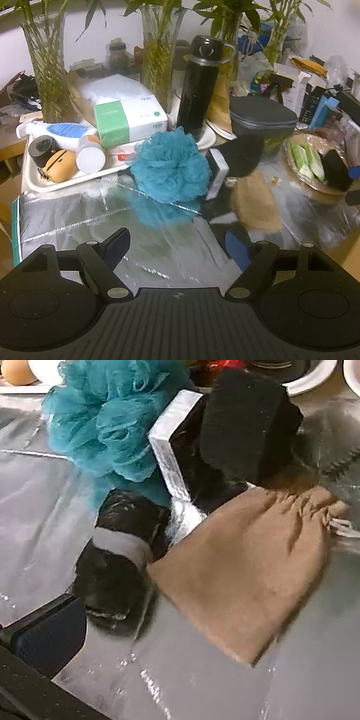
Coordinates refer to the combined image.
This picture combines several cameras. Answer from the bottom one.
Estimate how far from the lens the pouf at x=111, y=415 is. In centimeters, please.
~36 centimeters

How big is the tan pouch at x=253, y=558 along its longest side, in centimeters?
~13 centimeters

